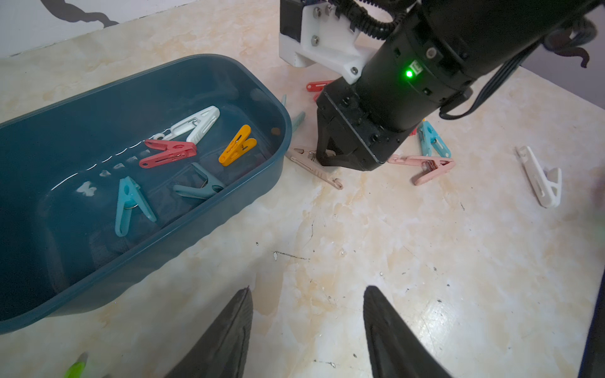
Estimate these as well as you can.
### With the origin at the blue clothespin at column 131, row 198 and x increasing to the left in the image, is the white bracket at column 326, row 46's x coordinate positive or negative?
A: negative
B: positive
A: negative

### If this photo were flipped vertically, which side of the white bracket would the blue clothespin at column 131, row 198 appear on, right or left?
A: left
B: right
A: left

